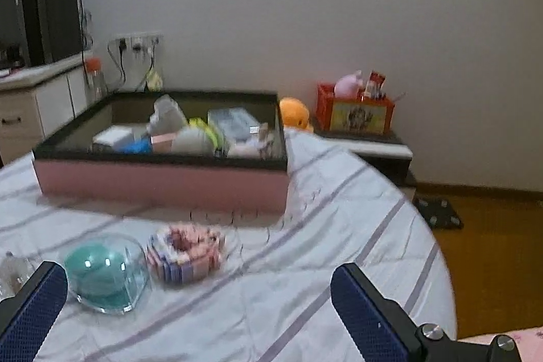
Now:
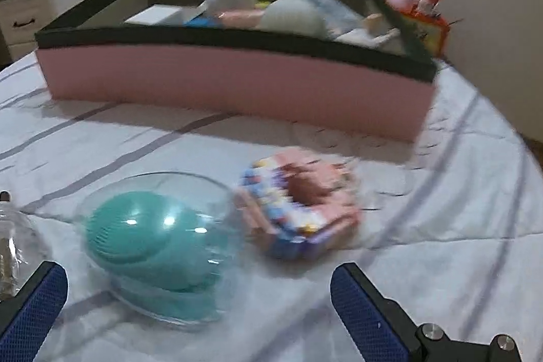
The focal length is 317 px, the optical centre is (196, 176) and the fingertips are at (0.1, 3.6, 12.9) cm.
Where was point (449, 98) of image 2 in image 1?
[329, 176]
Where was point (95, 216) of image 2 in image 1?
[69, 259]
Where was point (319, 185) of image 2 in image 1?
[189, 241]
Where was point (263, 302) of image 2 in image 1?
[156, 302]
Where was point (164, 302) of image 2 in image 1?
[102, 301]
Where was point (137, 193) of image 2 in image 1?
[92, 246]
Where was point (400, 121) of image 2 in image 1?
[267, 200]
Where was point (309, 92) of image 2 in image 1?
[201, 188]
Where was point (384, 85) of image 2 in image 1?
[250, 179]
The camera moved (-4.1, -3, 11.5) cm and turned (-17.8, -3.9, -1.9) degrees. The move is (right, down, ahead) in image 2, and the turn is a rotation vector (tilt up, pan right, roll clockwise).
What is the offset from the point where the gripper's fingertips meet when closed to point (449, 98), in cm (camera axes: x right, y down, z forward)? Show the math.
Match in image 1: (329, 176)
Lens distortion: too large to triangulate
Depth ~ 20.6 cm
Right of the camera ~ 22.4 cm
Down from the camera ~ -6.8 cm
From the fingertips = (right, down, depth) - fingertips = (22.4, -6.8, 20.6) - (0.1, 3.6, 12.9) = (22.3, -10.4, 7.7) cm
Between the fingers? no
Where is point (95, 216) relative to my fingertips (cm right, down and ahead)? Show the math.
Match in image 1: (69, 259)
Lens distortion: too large to triangulate
Depth ~ 12.1 cm
Right of the camera ~ -4.0 cm
Down from the camera ~ 1.6 cm
From the fingertips = (right, down, depth) - fingertips = (-4.0, 1.6, 12.1) - (0.1, 3.6, 12.9) = (-4.1, -2.0, -0.8) cm
Between the fingers? no
